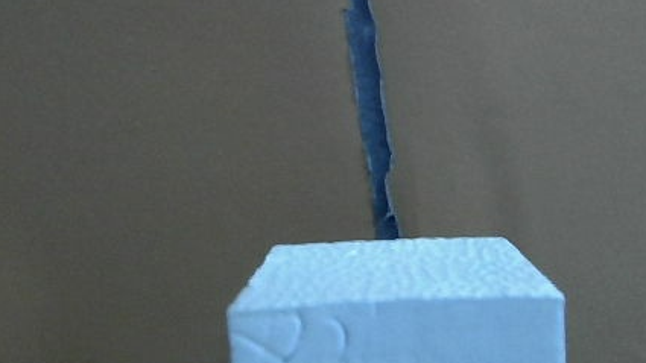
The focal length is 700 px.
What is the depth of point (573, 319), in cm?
22.4
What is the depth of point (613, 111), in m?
0.224
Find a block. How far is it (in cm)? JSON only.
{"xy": [406, 348], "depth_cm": 9.3}
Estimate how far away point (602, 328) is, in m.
0.223
